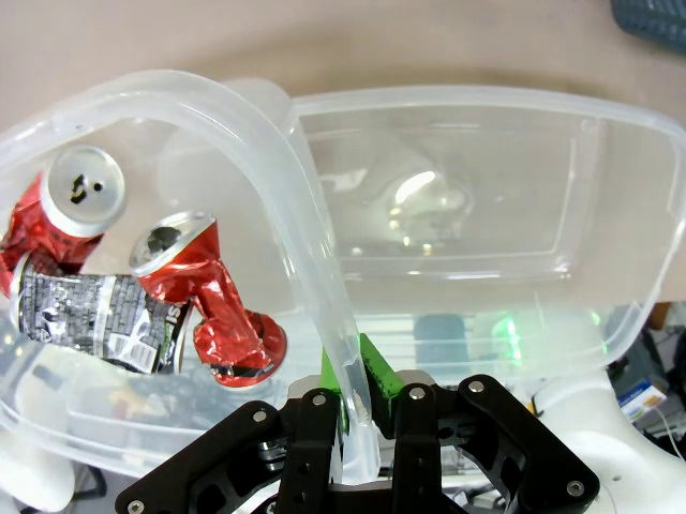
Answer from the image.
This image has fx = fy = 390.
- Where in the image do you see the empty tub, and how far from the camera (in millimeters)? Return JSON.
- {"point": [627, 161], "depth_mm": 259}
